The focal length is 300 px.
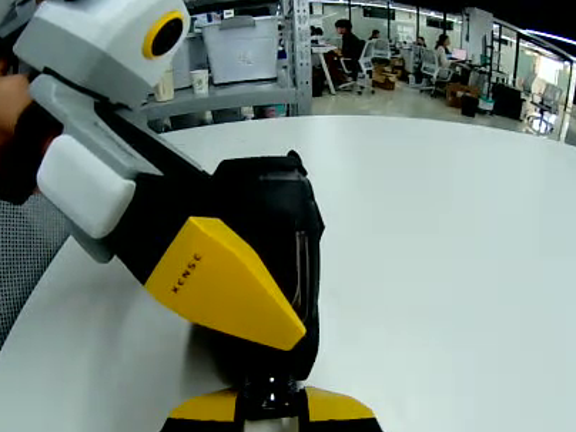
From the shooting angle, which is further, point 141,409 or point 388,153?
point 388,153

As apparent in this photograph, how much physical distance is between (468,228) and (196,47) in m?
1.18

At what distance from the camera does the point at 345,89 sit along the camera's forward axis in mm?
4335

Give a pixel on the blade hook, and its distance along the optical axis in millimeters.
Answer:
(270, 391), 107 millimeters

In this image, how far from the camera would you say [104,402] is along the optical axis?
11.3 centimetres

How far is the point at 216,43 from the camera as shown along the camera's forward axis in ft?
3.14

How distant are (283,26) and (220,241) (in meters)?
1.20

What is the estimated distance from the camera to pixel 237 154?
366 mm

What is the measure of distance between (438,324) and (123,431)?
181mm

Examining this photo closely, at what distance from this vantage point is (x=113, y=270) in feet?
0.66

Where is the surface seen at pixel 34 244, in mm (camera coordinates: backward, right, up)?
(-218, -248, -21)

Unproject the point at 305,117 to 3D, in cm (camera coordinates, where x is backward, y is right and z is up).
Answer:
(-49.9, 3.1, 17.0)

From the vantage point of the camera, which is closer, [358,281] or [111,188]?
[111,188]

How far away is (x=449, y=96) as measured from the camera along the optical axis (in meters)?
4.01

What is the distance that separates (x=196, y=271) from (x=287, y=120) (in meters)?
0.45

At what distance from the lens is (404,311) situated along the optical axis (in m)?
0.16

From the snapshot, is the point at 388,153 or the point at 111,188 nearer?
the point at 111,188

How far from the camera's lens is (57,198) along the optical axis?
67mm
